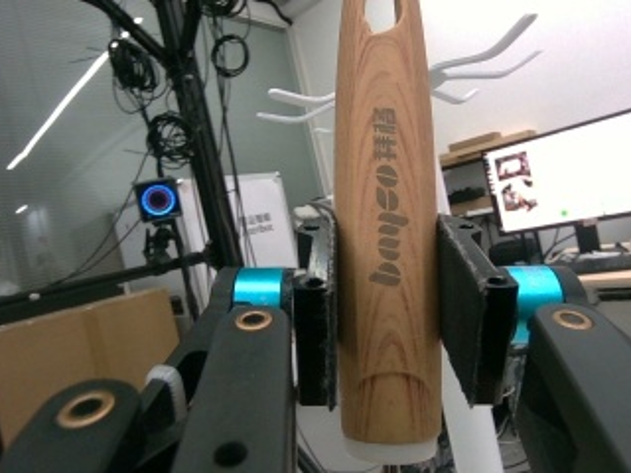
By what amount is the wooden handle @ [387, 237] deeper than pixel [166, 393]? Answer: Approximately 2.8 cm
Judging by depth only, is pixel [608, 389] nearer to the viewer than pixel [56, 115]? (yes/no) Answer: Yes
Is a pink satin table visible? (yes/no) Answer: No
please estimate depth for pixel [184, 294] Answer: Approximately 221.5 cm
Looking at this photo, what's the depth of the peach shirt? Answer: I can't answer that: there isn't a peach shirt in the photo.
